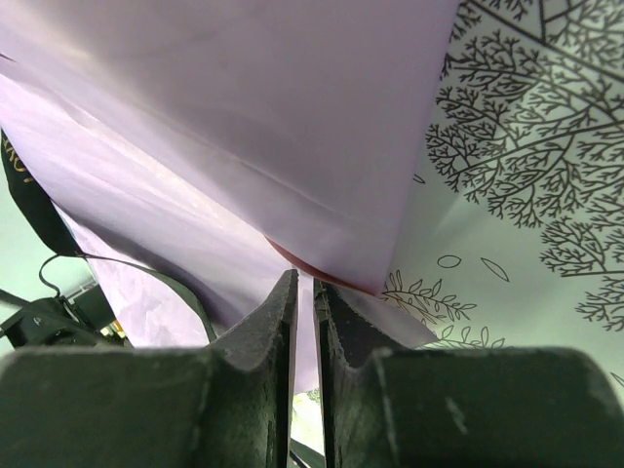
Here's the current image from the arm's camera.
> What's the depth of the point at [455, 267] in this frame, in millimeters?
about 100 mm
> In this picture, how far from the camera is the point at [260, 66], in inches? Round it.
about 4 in
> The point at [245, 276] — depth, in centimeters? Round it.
about 18 cm
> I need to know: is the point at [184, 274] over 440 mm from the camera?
no
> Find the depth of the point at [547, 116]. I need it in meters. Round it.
about 0.07 m
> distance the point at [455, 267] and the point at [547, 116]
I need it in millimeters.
about 45 mm
